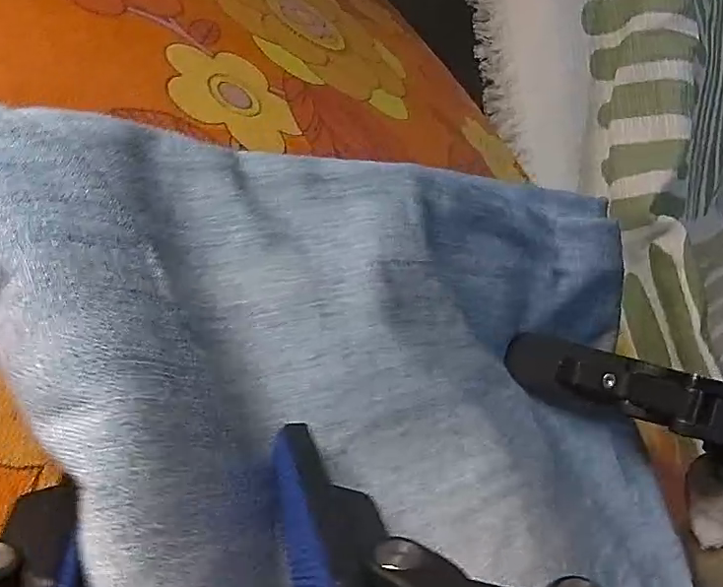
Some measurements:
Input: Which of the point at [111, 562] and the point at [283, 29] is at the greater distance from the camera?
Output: The point at [283, 29] is the more distant one.
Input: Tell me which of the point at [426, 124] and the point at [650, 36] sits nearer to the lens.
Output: I'd say the point at [426, 124].
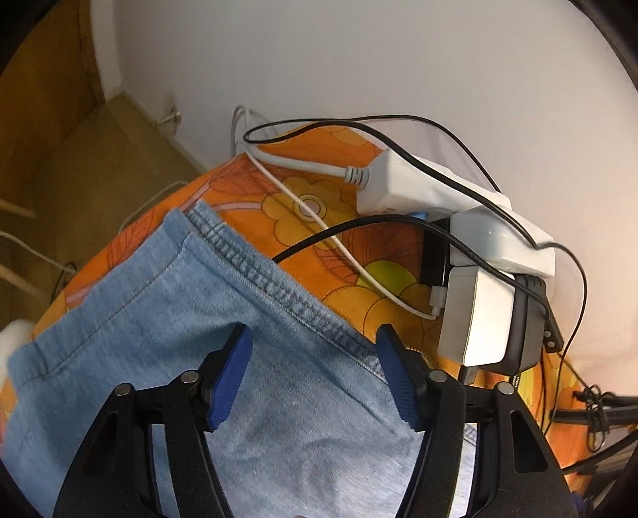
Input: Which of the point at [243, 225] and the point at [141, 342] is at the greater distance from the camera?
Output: The point at [243, 225] is the more distant one.
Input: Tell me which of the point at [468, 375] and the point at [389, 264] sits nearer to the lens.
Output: I'd say the point at [468, 375].
